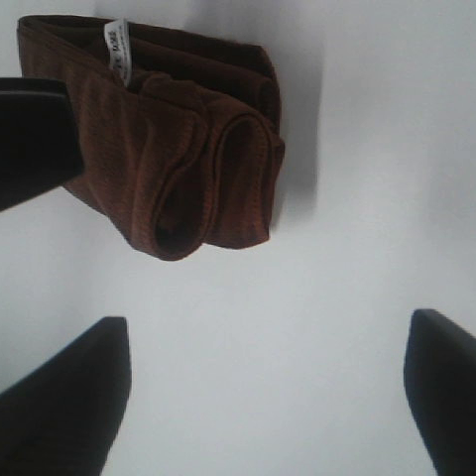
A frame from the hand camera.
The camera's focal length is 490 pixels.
Along where the gripper points, the separation between its tips and the cloth at pixel (182,146) is 4.1 inches.
Relative to the jaws, the side-to-side position of the cloth at pixel (182,146) is 1.3 inches to the left.
From the hand camera's perspective, the cloth at pixel (182,146) is offset from the gripper centerline by 1.1 inches up.
